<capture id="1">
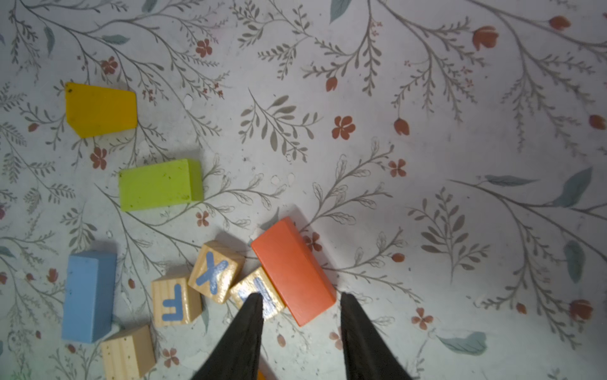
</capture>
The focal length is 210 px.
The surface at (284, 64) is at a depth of 16 cm.
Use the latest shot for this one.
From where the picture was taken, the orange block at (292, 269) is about 14 cm away.
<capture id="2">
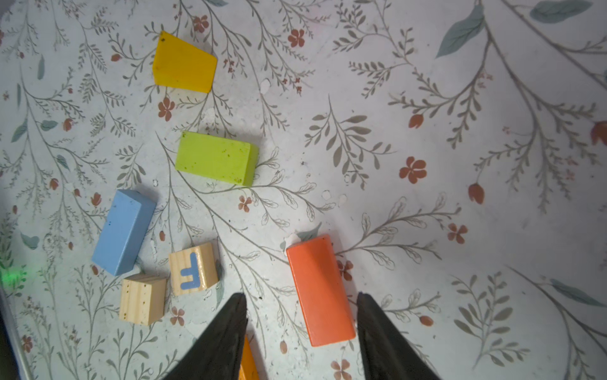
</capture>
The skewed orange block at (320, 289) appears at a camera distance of 14 cm.
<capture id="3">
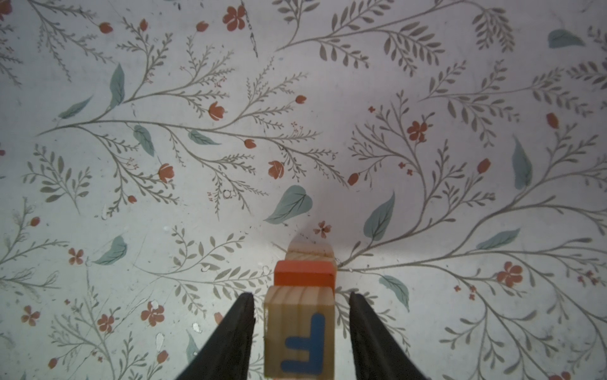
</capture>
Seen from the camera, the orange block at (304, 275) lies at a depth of 10 cm.
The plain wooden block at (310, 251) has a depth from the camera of 13 cm.
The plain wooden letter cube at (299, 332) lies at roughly 9 cm from the camera.
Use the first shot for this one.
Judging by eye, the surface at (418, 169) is 14 cm from the camera.
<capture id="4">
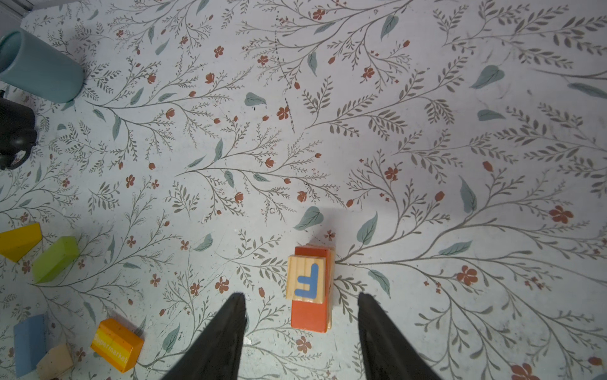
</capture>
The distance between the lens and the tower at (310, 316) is 17 cm.
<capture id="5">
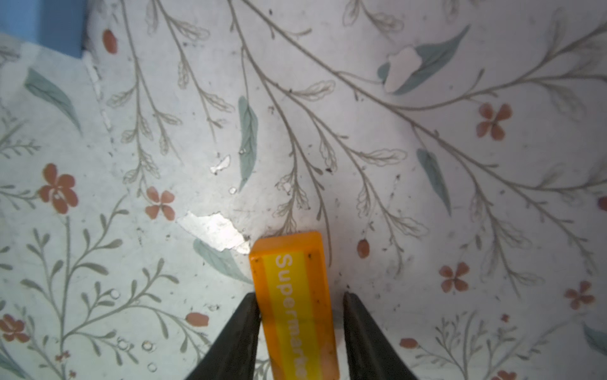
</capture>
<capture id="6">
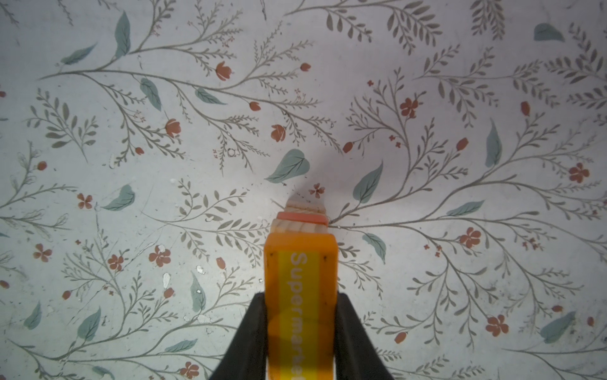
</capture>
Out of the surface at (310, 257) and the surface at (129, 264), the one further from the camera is the surface at (129, 264).
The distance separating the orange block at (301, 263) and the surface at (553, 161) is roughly 21 cm.
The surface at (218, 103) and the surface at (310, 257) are 13 cm apart.
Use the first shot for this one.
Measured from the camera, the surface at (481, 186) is 14 cm away.
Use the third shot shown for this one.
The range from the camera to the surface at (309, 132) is 14 cm.
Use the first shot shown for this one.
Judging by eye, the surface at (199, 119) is 17 cm from the camera.
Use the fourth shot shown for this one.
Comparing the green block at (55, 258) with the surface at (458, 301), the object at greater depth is the green block at (55, 258).
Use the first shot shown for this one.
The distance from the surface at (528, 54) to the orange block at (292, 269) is 20 cm.
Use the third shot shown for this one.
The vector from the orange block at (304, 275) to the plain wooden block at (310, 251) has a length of 3 cm.
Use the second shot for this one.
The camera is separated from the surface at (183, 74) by 17 cm.
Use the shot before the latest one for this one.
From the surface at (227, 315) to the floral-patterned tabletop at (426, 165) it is 11 cm.
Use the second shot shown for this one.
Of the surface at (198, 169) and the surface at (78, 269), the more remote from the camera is the surface at (78, 269).
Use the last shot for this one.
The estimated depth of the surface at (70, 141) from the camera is 16 cm.
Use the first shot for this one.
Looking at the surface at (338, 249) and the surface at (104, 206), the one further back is the surface at (104, 206).
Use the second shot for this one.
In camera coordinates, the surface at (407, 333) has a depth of 14 cm.
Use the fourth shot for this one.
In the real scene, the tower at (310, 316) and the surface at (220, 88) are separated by 28 cm, point to point.
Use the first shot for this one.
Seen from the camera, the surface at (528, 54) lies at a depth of 13 cm.
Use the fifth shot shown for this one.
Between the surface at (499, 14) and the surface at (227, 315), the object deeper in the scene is the surface at (227, 315).
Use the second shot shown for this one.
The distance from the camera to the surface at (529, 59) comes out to 13 cm.
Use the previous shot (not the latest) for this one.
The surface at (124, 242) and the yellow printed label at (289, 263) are 8 cm apart.
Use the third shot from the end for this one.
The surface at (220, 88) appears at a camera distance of 29 cm.
